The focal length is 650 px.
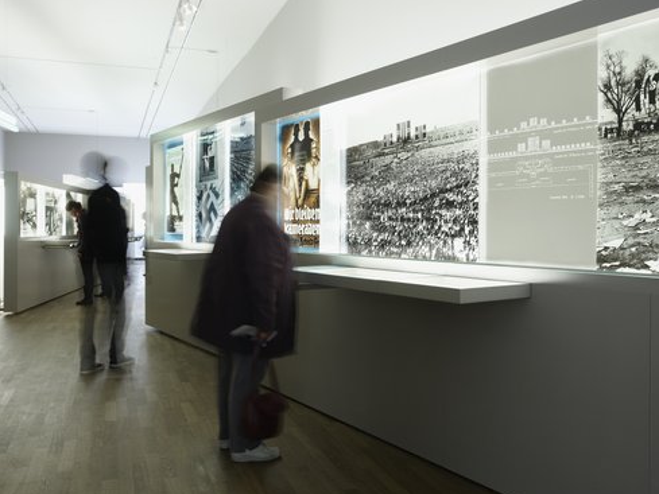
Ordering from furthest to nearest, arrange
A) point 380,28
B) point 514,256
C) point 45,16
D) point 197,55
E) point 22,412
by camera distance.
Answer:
1. point 197,55
2. point 45,16
3. point 380,28
4. point 22,412
5. point 514,256

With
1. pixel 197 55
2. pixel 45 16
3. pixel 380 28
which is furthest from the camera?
pixel 197 55

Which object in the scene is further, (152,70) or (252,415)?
(152,70)

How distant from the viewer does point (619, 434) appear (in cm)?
264

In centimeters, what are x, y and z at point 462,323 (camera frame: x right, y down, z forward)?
(69, 40, 337)

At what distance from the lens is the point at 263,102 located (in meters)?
5.48

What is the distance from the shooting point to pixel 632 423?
2.59 m

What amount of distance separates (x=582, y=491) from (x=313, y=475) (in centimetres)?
131

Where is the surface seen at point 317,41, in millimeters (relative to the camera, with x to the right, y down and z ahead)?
(-126, -2153, 6787)

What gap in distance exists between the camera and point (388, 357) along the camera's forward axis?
391cm

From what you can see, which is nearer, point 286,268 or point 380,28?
point 286,268

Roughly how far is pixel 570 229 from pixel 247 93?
7.80 metres

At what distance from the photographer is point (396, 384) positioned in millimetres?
3832

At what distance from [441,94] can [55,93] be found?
12.6 m

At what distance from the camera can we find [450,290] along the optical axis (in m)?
2.80

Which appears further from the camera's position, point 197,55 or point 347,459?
point 197,55

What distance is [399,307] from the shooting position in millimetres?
3822

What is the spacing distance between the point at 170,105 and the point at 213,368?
10.6m

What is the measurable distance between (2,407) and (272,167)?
2683 mm

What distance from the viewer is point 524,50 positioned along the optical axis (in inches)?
119

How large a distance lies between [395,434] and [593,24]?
2425 millimetres

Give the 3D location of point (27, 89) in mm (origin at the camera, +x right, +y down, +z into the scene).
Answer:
(-6313, -3299, 13674)

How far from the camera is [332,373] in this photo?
174 inches
